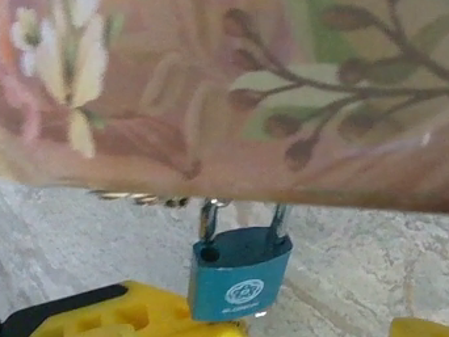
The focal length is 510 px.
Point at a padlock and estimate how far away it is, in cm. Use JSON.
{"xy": [239, 264], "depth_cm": 12.3}
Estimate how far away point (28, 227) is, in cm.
34.1
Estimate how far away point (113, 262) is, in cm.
26.5
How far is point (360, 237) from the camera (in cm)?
15.5
